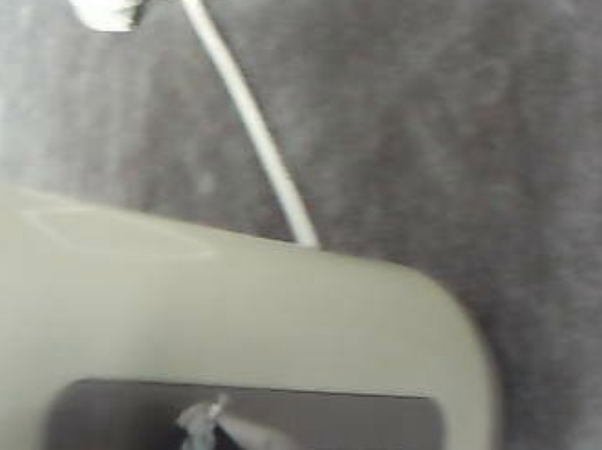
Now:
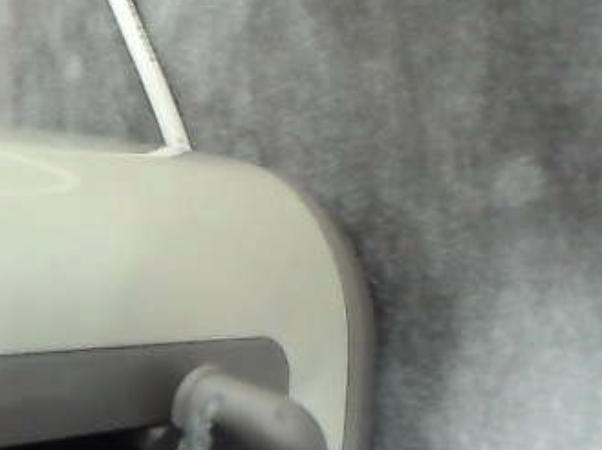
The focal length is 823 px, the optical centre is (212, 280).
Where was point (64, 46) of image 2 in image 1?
[198, 165]
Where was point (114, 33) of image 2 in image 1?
[249, 156]
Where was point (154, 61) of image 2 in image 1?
[289, 179]
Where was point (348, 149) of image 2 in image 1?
[474, 255]
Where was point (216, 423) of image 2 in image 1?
on the gripper
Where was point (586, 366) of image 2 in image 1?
out of view
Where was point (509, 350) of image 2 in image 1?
out of view
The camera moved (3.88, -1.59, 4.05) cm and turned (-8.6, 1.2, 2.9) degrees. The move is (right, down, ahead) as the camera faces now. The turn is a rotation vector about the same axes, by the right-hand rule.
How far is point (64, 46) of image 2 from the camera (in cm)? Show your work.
In image 1: (198, 165)
Lens distortion: small
Without the rotation = (198, 165) rotated by (8.6, -1.2, -2.9) degrees = (171, 37)
Shift in x = 171 - 64 = 107 px
Pixels from centre = 171 - 212 = -41 px
Depth = (focal length * move right - pixels from centre * move ahead) / shift = (823 * 3.88 - (-41) * 4.05) / 107 = (3193.24 - (-166.05)) / 107 = 3359.29 / 107 = 31.4 cm
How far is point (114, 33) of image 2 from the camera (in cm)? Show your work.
In image 1: (249, 156)
Lens distortion: small
Without the rotation = (249, 156) rotated by (8.6, -1.2, -2.9) degrees = (223, 25)
Shift in x = 223 - 114 = 109 px
Pixels from centre = 223 - 212 = 11 px
Depth = (focal length * move right - pixels from centre * move ahead) / shift = (823 * 3.88 - 11 * 4.05) / 109 = (3193.24 - 44.55) / 109 = 3148.69 / 109 = 28.9 cm
